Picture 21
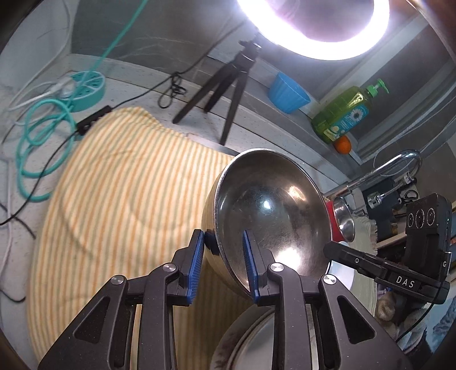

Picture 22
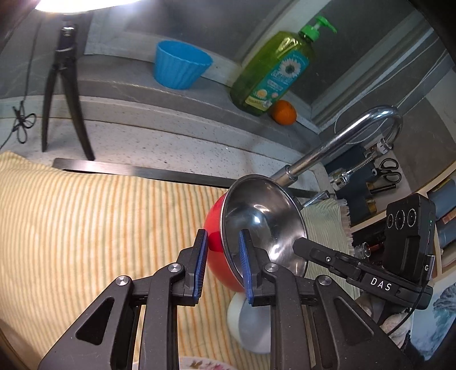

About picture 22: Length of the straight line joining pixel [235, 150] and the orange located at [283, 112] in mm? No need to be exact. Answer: 155
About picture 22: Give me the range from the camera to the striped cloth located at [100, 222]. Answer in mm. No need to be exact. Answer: 166
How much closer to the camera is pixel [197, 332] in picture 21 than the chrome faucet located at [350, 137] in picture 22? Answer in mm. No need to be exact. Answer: 56
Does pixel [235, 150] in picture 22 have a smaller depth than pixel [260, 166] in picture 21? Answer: No
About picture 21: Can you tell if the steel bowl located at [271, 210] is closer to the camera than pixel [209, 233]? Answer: No
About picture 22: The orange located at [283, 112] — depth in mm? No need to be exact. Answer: 385
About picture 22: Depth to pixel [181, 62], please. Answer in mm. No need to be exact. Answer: 214
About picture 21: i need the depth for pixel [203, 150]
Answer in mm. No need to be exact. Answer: 277
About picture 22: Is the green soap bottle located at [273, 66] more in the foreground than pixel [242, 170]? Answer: Yes
